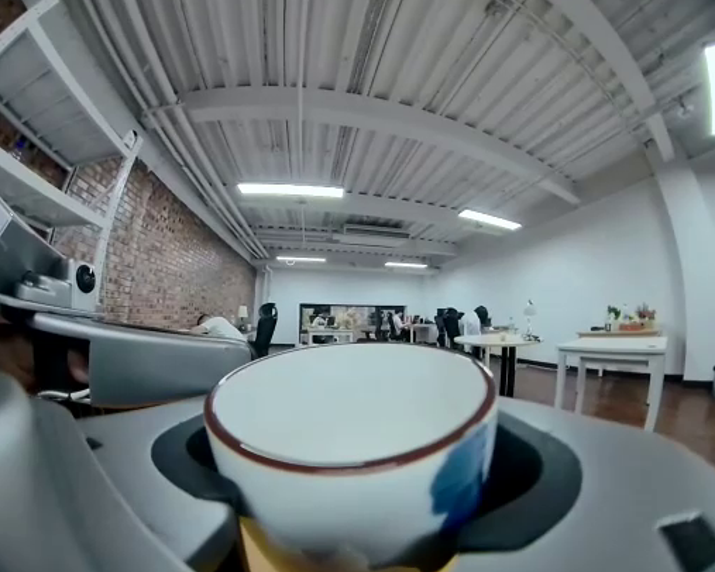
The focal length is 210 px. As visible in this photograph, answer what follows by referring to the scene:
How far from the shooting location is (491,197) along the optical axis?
294.8cm

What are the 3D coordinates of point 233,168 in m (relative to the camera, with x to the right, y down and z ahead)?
(-1.630, -1.549, 2.352)

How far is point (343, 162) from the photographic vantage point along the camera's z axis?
2415 millimetres

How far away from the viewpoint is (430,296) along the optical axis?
5.39 metres

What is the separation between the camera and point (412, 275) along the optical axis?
518.6 centimetres

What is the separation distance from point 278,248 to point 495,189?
439.7 cm

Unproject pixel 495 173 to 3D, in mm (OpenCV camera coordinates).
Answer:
(1851, -1506, 2357)

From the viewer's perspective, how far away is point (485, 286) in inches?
156.38

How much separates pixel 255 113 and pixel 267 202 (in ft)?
5.20

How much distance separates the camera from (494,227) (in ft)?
11.48

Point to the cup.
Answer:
(350, 445)

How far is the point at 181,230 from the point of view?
6.955 feet

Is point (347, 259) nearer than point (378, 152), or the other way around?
point (378, 152)

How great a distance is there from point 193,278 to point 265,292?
210.4 cm

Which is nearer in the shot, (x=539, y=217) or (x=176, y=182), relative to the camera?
(x=176, y=182)

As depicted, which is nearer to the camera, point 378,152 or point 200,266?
point 378,152

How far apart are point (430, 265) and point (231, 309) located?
4.54 meters

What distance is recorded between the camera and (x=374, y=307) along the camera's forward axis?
4.95 m
